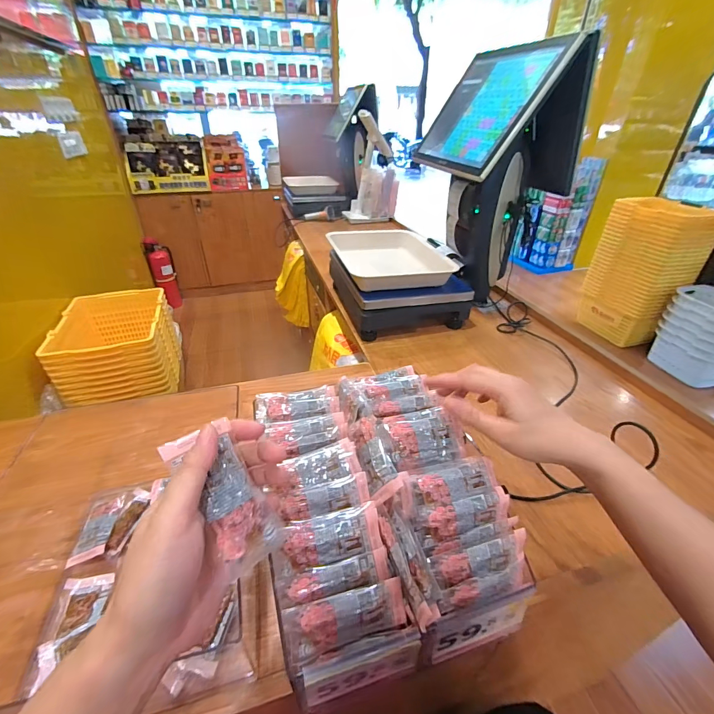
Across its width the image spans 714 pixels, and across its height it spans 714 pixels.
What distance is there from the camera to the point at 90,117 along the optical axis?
6.292ft

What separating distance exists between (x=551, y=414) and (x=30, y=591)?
558 millimetres

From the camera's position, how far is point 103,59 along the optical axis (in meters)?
1.872

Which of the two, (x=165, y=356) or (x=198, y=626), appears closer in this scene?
(x=198, y=626)

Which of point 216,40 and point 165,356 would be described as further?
point 216,40

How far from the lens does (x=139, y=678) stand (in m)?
0.177

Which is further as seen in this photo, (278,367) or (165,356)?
(278,367)

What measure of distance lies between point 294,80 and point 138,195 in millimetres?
1196

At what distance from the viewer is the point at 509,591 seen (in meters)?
0.301

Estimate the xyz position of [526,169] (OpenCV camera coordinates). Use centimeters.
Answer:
(37.7, -41.6, 79.6)

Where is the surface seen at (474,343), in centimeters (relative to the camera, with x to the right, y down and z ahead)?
(27.1, -3.0, 82.4)

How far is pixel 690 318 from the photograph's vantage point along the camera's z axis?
1919mm

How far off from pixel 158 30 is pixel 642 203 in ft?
9.172

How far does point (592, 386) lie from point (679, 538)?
49.7cm

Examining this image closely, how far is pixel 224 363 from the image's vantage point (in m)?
2.066

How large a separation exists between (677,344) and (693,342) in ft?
0.253

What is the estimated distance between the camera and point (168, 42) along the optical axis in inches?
76.95

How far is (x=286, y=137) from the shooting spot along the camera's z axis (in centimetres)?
192.8

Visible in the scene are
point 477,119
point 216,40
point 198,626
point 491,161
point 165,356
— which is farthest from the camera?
point 216,40

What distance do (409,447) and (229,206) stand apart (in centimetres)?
250.4

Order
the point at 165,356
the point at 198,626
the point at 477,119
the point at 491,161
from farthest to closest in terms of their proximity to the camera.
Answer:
the point at 165,356
the point at 477,119
the point at 491,161
the point at 198,626

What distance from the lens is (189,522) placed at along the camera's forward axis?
0.620 feet

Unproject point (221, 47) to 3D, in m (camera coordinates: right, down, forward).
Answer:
(-0.773, -1.763, 2.040)
